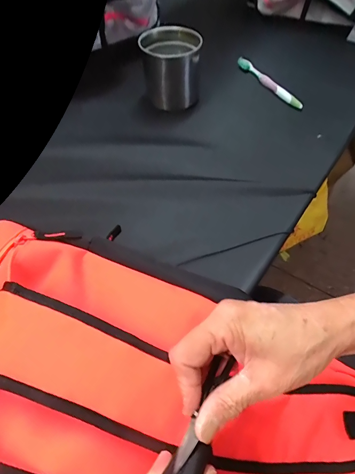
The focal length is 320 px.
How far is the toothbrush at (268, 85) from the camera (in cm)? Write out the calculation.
Edges: (238, 59), (302, 109)
Physical span across the line of sight ≈ 15.5 cm
Span in the image = √((302 - 238)² + (109 - 59)²) = 81 px
Depth = focal length · physical span / span in the image = 320 · 15.5 / 81 = 61.2 cm
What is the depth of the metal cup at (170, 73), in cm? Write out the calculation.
Edges: (170, 25), (170, 111)
Physical span across the line of sight ≈ 15.2 cm
Span in the image = 111 - 25 = 86 px
Depth = focal length · physical span / span in the image = 320 · 15.2 / 86 = 56.6 cm
